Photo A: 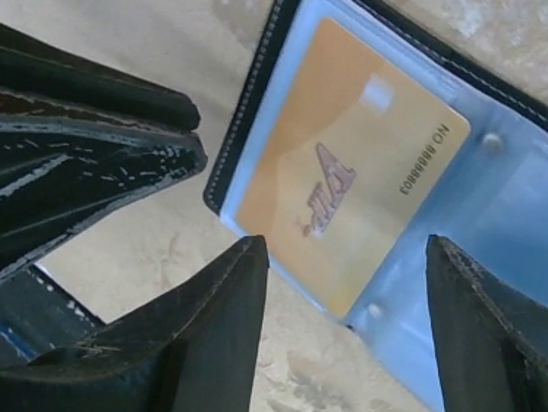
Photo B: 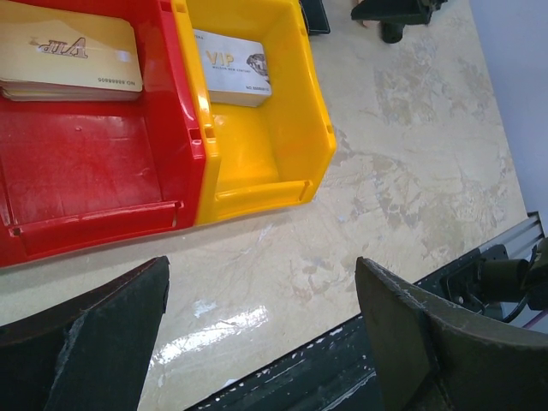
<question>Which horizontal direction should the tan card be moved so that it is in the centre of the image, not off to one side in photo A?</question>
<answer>left</answer>
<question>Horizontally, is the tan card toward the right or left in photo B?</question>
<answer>left</answer>
